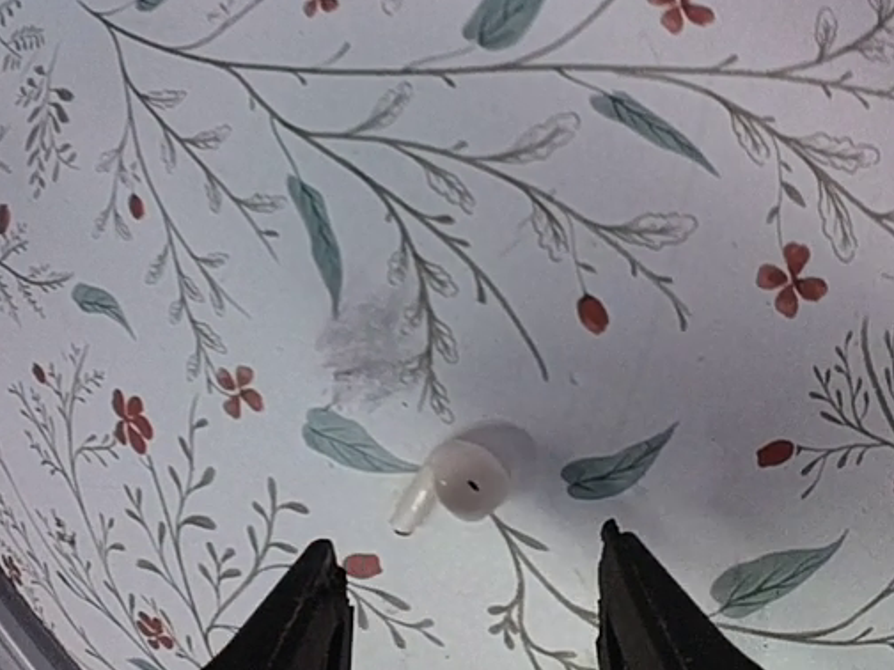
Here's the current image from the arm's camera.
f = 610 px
[request] Give the straight-line distance between the loose earbud at x=465, y=475 and the tool tip.
(A) 7.7 centimeters
(B) 1.6 centimeters
(C) 3.6 centimeters
(D) 16.7 centimeters
[reply] (C) 3.6 centimeters
